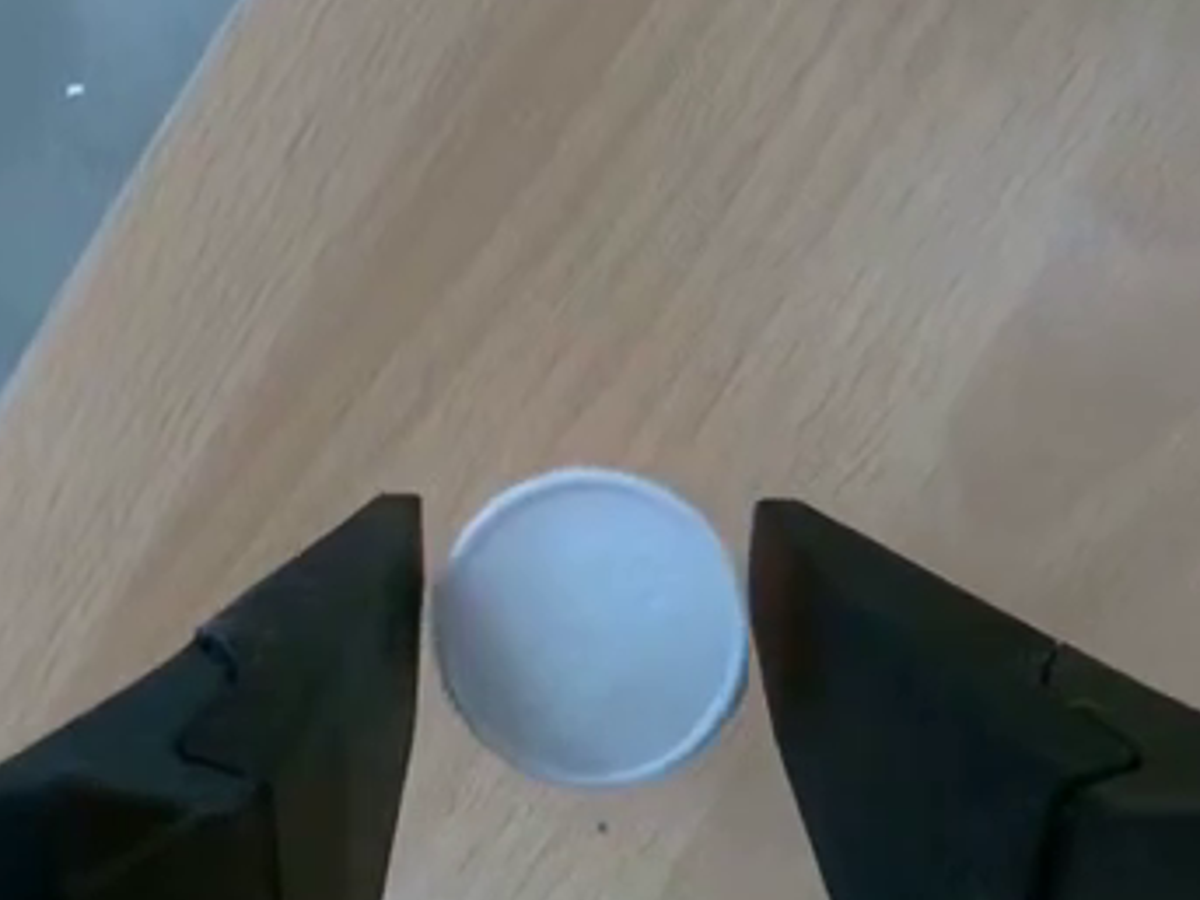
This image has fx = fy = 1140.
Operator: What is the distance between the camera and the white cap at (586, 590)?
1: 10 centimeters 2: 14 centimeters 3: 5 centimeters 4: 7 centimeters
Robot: 1
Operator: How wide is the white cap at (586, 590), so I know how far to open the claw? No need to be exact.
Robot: 3 centimeters.
